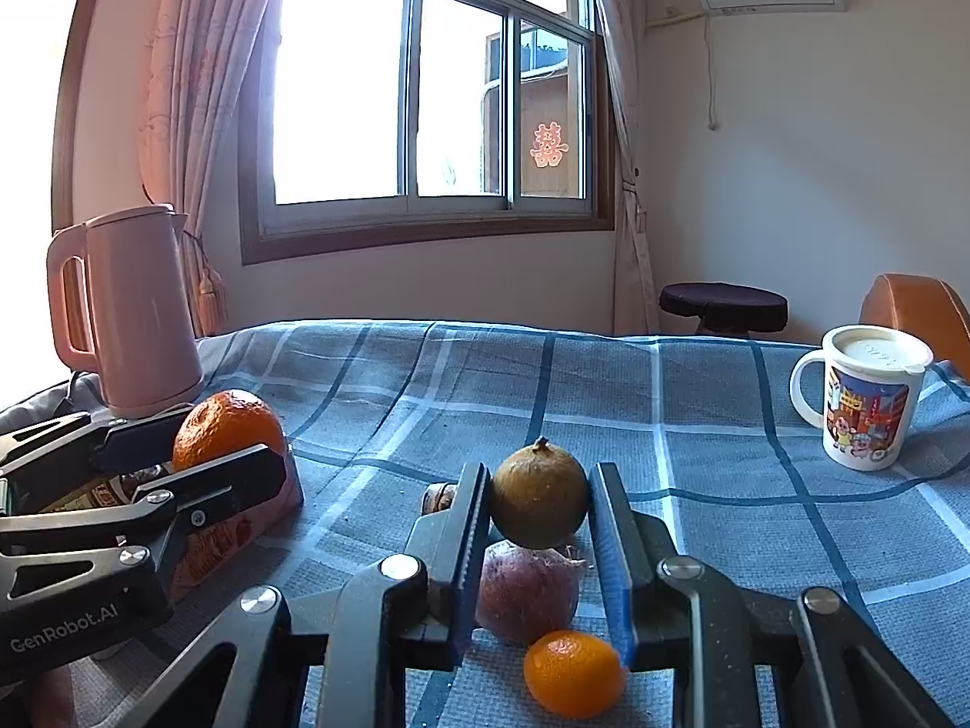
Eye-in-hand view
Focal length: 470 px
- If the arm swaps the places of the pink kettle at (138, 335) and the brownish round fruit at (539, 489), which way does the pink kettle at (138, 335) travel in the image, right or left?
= right
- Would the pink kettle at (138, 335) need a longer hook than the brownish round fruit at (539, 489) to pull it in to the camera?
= yes
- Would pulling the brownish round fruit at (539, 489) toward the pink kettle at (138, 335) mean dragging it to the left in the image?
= yes
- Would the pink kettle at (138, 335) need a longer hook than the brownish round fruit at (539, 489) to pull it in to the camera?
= yes
